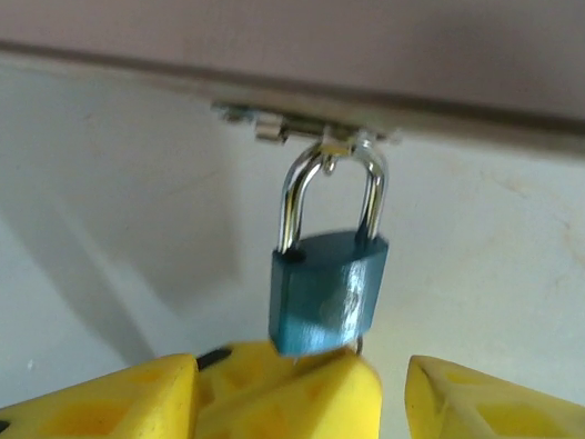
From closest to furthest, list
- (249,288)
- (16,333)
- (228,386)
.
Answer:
(228,386)
(249,288)
(16,333)

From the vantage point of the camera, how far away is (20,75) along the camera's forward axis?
180 millimetres

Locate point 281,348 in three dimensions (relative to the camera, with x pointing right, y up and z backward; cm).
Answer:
(-0.2, -2.8, -9.5)

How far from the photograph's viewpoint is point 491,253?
0.121m

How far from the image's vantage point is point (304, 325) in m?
0.089

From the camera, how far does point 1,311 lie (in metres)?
0.217

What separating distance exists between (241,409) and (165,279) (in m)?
0.080

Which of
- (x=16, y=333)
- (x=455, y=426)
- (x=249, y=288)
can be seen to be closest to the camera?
(x=455, y=426)

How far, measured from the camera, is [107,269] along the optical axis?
7.15 inches

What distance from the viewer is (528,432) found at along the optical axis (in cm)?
7.1

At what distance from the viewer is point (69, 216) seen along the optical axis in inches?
7.26

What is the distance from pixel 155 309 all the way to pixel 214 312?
0.092 ft

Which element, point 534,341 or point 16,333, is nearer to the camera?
point 534,341

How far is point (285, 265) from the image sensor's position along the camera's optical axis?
0.275 feet

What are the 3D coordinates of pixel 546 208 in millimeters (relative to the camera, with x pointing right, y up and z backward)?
(67, 3, -114)

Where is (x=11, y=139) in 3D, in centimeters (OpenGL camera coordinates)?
(-12.2, 3.5, -18.9)

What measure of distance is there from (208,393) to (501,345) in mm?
84

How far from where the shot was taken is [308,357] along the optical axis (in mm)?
110

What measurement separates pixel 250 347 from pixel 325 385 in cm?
3.0

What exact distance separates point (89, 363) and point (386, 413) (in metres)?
0.135

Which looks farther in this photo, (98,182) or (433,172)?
(98,182)

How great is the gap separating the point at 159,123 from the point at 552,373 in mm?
148
